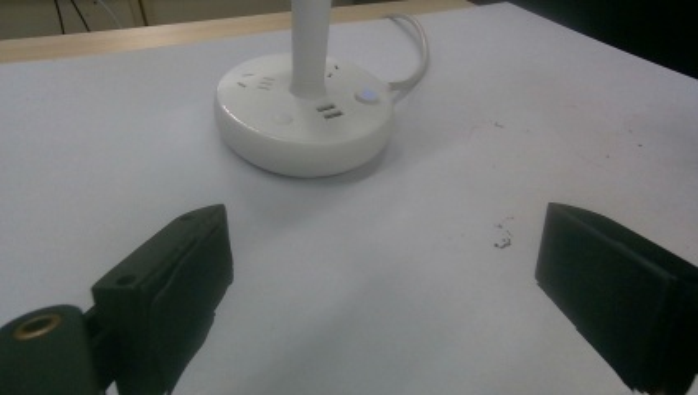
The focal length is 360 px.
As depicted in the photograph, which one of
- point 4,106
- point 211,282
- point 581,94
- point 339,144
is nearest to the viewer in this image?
point 211,282

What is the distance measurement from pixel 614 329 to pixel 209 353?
0.13 meters

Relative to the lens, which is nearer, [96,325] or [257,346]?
[96,325]

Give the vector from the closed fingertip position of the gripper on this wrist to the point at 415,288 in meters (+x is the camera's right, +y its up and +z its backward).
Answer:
(0.023, -0.037, -0.060)

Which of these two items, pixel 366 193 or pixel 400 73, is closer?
pixel 366 193

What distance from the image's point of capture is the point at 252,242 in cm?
18.0

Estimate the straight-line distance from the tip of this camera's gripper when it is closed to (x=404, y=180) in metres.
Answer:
0.12

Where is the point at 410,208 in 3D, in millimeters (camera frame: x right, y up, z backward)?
(36, -6, -212)

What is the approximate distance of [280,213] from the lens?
196mm

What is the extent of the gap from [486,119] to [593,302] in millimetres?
257

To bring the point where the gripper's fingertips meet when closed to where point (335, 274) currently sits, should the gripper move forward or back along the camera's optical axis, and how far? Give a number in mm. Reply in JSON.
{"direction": "forward", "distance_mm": 60}

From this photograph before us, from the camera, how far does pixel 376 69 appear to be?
33.5 cm

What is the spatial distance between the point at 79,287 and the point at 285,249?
0.09 metres

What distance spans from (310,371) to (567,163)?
9.38 inches

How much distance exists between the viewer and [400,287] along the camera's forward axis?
0.17m

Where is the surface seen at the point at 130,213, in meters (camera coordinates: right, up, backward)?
(-0.112, -0.008, -0.182)

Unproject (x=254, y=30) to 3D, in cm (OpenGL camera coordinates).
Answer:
(-10.8, 19.0, -40.3)

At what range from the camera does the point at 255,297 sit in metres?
0.16

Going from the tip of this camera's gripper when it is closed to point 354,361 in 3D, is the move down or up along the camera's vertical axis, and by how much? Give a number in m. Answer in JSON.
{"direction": "down", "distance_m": 0.059}

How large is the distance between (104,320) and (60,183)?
174 millimetres

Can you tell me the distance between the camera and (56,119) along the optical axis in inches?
8.94

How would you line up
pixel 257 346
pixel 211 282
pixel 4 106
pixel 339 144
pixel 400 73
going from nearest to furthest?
pixel 211 282 < pixel 257 346 < pixel 339 144 < pixel 4 106 < pixel 400 73

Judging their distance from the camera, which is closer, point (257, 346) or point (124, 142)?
point (257, 346)

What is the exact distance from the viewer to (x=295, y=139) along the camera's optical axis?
198 mm

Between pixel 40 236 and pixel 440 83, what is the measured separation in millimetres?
310

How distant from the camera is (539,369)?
0.502 ft

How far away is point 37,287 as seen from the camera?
149 mm
